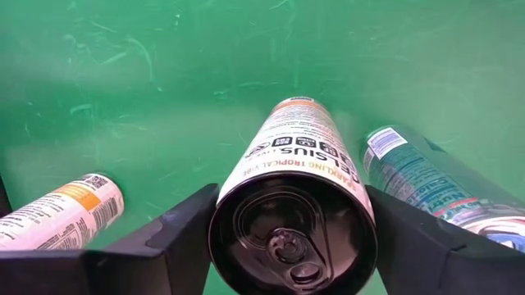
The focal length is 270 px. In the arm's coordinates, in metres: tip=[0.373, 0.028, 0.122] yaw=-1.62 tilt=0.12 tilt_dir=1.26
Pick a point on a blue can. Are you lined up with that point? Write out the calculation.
Blue can: at (413, 170)
Where the gripper would land: (289, 196)
Error right in the image ≈ 0.070 m
Error up in the image ≈ -0.008 m (measured parallel to the ground, though from here the point appears above the landing spot)
Image right, in the arm's axes = (cos(yaw), sin(yaw)) = (cos(-1.62), sin(-1.62)) = (-0.049, -0.999)
Image up, in the arm's axes = (-sin(yaw), cos(yaw)) = (0.999, -0.049)
Move = error right × image right + error up × image up = 0.070 × (-0.049, -0.999) + (-0.008) × (0.999, -0.049) = (-0.011, -0.070) m
Target = tip + move = (0.373, 0.028) + (-0.011, -0.070) = (0.362, -0.042) m
Length of the move = √((-0.011)² + (-0.070)²) = 0.071 m
Lined up (within 0.02 m)? 0.071 ≥ 0.02, so no
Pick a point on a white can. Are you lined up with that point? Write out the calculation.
White can: at (61, 220)
Where the gripper would land: (289, 196)
Error right in the image ≈ -0.179 m
Error up in the image ≈ -0.066 m
Image right, in the arm's axes = (cos(yaw), sin(yaw)) = (cos(-1.62), sin(-1.62)) = (-0.049, -0.999)
Image up, in the arm's axes = (-sin(yaw), cos(yaw)) = (0.999, -0.049)
Move = error right × image right + error up × image up = -0.179 × (-0.049, -0.999) + (-0.066) × (0.999, -0.049) = (-0.057, 0.182) m
Target = tip + move = (0.373, 0.028) + (-0.057, 0.182) = (0.316, 0.210) m
Length of the move = √((-0.057)² + 0.182²) = 0.191 m
Lined up (within 0.02 m)? 0.191 ≥ 0.02, so no
